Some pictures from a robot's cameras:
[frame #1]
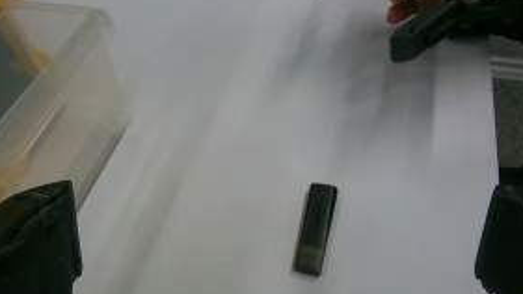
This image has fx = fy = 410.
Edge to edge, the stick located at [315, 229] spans 0.02 meters.
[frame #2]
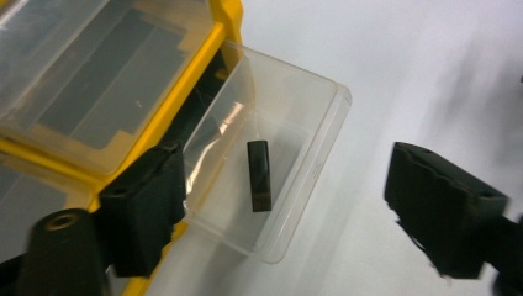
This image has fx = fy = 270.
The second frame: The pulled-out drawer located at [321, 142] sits 0.16 meters from the camera.
